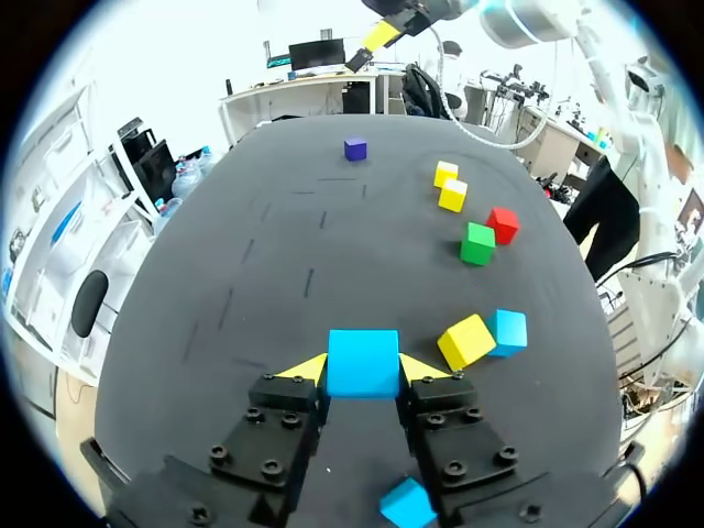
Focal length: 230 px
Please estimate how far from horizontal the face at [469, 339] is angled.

approx. 1 deg

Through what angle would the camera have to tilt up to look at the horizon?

approx. 53 deg

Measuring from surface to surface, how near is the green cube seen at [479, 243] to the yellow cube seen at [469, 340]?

approx. 3.2 inches

